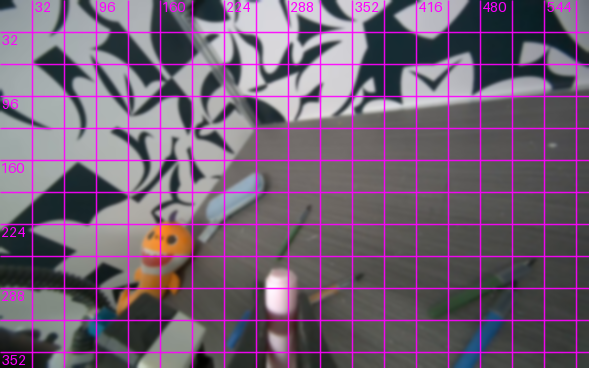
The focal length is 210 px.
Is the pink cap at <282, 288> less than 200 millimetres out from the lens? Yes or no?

yes

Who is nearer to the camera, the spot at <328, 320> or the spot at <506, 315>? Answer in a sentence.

Weighing the spot at <328, 320> against the spot at <506, 315> for camera distance, the nearer is the spot at <506, 315>.

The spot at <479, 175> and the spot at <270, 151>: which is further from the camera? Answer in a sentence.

From the camera's viewpoint, the farther of the spot at <479, 175> and the spot at <270, 151> is the spot at <270, 151>.

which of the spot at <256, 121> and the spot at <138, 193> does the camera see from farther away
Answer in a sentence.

Between the spot at <256, 121> and the spot at <138, 193>, the greater distance from the camera belongs to the spot at <256, 121>.

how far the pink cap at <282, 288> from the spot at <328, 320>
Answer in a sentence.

distance from the pink cap at <282, 288> to the spot at <328, 320> is roughly 260 millimetres

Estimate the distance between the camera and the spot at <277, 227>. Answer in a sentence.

The scene depth at the spot at <277, 227> is 446 millimetres.

